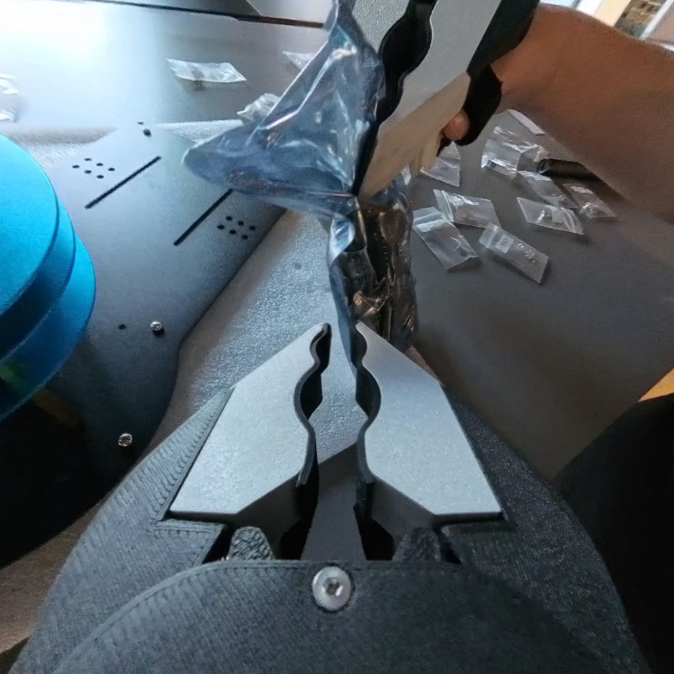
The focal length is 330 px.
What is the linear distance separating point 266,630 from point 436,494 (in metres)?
0.038

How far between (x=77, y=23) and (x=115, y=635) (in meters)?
0.493

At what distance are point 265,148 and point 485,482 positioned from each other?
0.112 metres

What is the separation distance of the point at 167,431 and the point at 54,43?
375mm

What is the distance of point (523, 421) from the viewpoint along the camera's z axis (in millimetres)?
193

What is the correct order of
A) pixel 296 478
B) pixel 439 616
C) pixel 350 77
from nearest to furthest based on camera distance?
1. pixel 439 616
2. pixel 296 478
3. pixel 350 77

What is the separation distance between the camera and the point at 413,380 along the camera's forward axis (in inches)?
3.84

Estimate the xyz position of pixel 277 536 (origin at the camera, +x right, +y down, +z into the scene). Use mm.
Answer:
(-13, 45, 73)

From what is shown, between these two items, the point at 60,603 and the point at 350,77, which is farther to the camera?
the point at 350,77

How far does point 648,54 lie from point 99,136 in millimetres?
364

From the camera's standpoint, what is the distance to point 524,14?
0.141 m

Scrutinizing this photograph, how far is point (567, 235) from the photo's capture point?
1.066 feet

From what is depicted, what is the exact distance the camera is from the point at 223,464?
73 millimetres

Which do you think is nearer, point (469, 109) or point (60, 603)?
point (60, 603)

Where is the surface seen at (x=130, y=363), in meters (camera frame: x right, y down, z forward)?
(-0.092, 0.013, 0.152)

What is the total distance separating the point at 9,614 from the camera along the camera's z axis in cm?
10.3

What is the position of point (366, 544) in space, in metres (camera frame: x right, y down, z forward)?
(0.013, 0.090, 0.139)

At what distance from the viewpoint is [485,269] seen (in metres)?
0.267

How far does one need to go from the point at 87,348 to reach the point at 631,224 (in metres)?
0.507

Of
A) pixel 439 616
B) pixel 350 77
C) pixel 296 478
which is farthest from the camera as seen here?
pixel 350 77

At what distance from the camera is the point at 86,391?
14.1cm

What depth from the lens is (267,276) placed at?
0.207 metres

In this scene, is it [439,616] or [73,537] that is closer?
[439,616]
